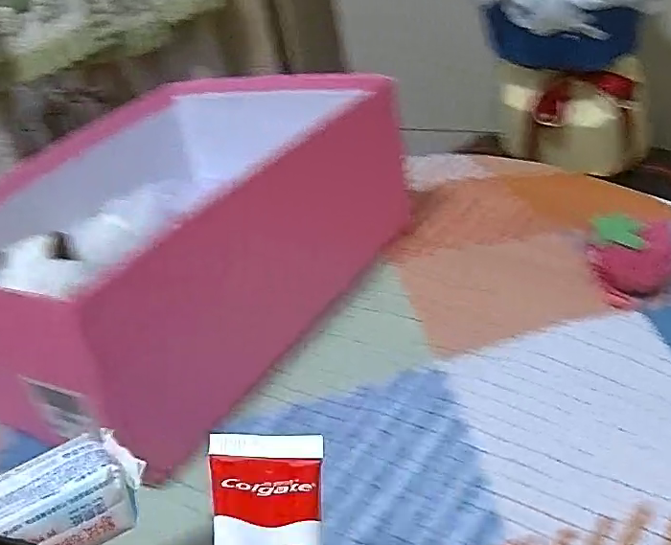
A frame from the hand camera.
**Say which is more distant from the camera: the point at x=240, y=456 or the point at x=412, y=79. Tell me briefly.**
The point at x=412, y=79 is farther.

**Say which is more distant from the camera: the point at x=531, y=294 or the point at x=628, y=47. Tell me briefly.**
That's the point at x=628, y=47.

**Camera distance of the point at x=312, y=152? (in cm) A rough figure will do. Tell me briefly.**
The point at x=312, y=152 sits about 40 centimetres away.

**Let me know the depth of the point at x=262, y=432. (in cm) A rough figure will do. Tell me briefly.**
I'd estimate 35 centimetres.

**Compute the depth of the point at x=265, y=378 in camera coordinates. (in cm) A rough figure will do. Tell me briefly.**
It's about 39 centimetres away.

